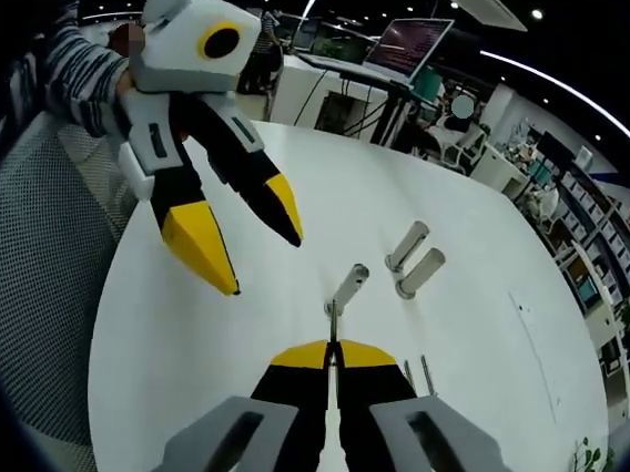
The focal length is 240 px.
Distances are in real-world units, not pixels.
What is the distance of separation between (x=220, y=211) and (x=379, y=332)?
0.708 feet

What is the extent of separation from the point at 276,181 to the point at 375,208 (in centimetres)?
23.5

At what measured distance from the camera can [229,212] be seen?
0.258 metres

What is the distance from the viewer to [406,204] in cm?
39.0

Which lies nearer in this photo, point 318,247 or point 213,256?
point 213,256

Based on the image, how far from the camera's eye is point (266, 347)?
0.168m

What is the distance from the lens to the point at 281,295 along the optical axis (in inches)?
8.10

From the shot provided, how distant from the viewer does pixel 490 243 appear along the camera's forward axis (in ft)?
1.343

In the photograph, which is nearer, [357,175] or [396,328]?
[396,328]

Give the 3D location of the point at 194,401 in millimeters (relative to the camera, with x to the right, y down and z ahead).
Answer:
(-87, 117, 120)

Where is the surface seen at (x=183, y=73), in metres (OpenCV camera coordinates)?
(-0.077, -0.095, 0.096)

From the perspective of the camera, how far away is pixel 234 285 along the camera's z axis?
0.317 feet

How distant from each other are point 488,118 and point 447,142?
3.851m

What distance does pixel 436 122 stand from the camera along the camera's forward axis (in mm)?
1974

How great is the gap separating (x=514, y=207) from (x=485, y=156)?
8.747 feet

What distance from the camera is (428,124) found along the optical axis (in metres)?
1.996

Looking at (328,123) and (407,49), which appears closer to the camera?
(407,49)

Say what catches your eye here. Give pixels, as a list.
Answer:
- thin cotter pin (334, 328)
